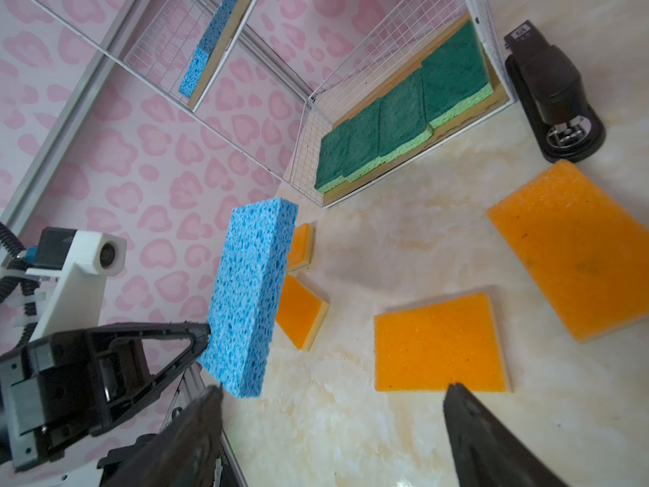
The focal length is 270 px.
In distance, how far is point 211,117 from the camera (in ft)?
2.209

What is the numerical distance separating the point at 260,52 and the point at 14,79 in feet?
1.526

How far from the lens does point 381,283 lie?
332mm

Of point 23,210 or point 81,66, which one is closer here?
point 23,210

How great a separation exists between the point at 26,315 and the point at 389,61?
1.929 ft

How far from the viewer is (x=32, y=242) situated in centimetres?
52.3

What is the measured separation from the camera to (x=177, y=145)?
640 mm

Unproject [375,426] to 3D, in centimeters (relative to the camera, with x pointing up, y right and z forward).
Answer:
(-17.1, 5.1, 27.1)

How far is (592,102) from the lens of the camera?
23.1 cm

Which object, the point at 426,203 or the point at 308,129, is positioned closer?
the point at 426,203

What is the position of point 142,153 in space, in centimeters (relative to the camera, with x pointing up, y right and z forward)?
(18.4, -39.3, 60.4)

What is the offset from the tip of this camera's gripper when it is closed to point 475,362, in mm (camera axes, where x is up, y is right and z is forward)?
(-36, 116, 114)

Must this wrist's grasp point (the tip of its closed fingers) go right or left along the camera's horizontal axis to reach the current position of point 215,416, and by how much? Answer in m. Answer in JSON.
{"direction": "left", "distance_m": 0.037}

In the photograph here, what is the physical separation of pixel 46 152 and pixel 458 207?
673 mm

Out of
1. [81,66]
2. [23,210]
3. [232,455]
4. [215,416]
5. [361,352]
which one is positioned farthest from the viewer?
[81,66]

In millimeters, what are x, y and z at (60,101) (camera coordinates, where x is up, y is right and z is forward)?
(249, -492, 525)

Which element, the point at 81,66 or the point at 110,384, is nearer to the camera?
the point at 110,384

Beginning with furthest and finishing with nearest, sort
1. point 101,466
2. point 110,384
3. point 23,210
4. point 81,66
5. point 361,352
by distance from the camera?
point 81,66 > point 23,210 > point 101,466 > point 361,352 > point 110,384

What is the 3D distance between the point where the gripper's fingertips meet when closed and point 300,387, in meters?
0.306

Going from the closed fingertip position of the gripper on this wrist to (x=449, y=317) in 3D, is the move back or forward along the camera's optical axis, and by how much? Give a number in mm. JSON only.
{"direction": "forward", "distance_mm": 142}

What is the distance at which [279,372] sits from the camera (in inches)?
16.41

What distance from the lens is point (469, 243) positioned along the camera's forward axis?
267 mm

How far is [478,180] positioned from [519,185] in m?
0.040

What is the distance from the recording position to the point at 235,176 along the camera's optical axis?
0.720 m

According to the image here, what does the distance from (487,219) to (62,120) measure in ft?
2.280

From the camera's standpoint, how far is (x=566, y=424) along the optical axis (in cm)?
17.3

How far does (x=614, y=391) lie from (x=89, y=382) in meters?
0.341
